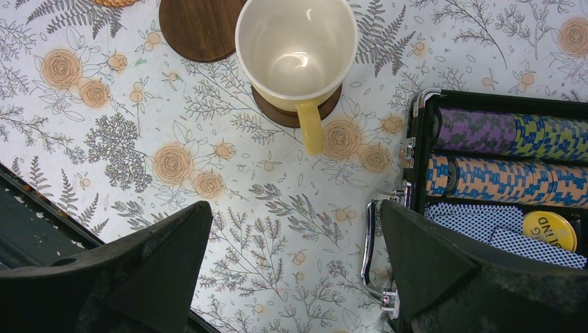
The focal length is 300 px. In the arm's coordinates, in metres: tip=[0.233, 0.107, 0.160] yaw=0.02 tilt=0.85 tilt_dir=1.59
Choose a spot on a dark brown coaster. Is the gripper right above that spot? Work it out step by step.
Dark brown coaster: at (283, 118)
Where the gripper would land: (296, 184)
Offset right in the picture: about -0.012 m
Offset up in the picture: about 0.065 m
Picture right, in the arm's axes = (cos(yaw), sin(yaw)) = (cos(0.02), sin(0.02)) = (1.000, 0.020)
Picture up, in the arm's axes = (-sin(yaw), cos(yaw)) = (-0.020, 1.000)
Move = offset right * picture right + offset up * picture up = -0.012 * (1.000, 0.020) + 0.065 * (-0.020, 1.000) = (-0.013, 0.065) m
Target = tip + move = (0.233, 0.107) + (-0.013, 0.065) = (0.220, 0.172) m
Distance to move = sqrt((-0.013)^2 + 0.065^2) = 0.066 m
Lined up (within 0.02 m)? 0.066 >= 0.02, so no
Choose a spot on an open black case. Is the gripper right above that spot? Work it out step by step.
Open black case: at (417, 138)
Where the gripper would land: (296, 184)
Offset right in the picture: about 0.109 m
Offset up in the picture: about 0.044 m
Picture right, in the arm's axes = (cos(yaw), sin(yaw)) = (cos(0.02), sin(0.02)) = (1.000, 0.020)
Picture up, in the arm's axes = (-sin(yaw), cos(yaw)) = (-0.020, 1.000)
Move = offset right * picture right + offset up * picture up = 0.109 * (1.000, 0.020) + 0.044 * (-0.020, 1.000) = (0.108, 0.046) m
Target = tip + move = (0.233, 0.107) + (0.108, 0.046) = (0.341, 0.153) m
Distance to move = sqrt(0.108^2 + 0.046^2) = 0.117 m
Lined up (within 0.02 m)? 0.117 >= 0.02, so no
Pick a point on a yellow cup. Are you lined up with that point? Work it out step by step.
Yellow cup: at (297, 48)
Where the gripper would land: (296, 184)
Offset right in the picture: about 0.002 m
Offset up in the picture: about 0.133 m
Picture right, in the arm's axes = (cos(yaw), sin(yaw)) = (cos(0.02), sin(0.02)) = (1.000, 0.020)
Picture up, in the arm's axes = (-sin(yaw), cos(yaw)) = (-0.020, 1.000)
Move = offset right * picture right + offset up * picture up = 0.002 * (1.000, 0.020) + 0.133 * (-0.020, 1.000) = (-0.001, 0.133) m
Target = tip + move = (0.233, 0.107) + (-0.001, 0.133) = (0.232, 0.240) m
Distance to move = sqrt((-0.001)^2 + 0.133^2) = 0.133 m
Lined up (within 0.02 m)? 0.133 >= 0.02, so no
